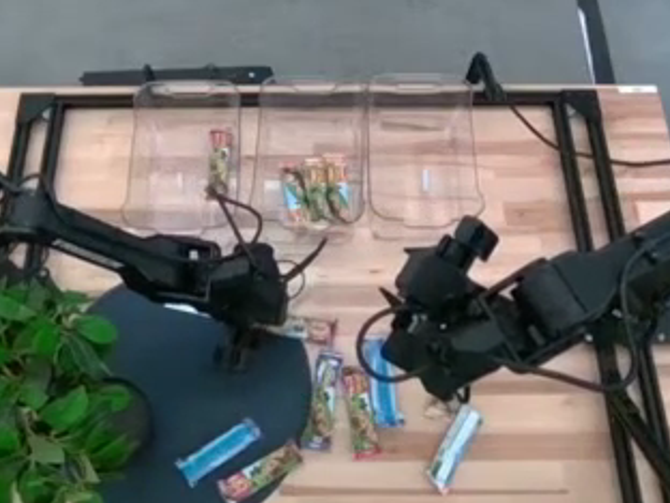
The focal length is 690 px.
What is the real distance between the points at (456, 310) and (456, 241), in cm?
7.9
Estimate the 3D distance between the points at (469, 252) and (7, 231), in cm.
48.1
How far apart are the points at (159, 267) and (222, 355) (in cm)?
19.7
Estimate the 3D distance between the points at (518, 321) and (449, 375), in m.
0.092
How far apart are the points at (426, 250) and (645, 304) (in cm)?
31.2
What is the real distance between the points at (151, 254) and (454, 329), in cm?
35.8
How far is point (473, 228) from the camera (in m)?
0.745
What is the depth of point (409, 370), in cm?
74.5
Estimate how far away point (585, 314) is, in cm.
59.6
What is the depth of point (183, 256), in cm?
82.8
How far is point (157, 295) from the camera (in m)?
0.809
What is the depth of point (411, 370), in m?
0.745
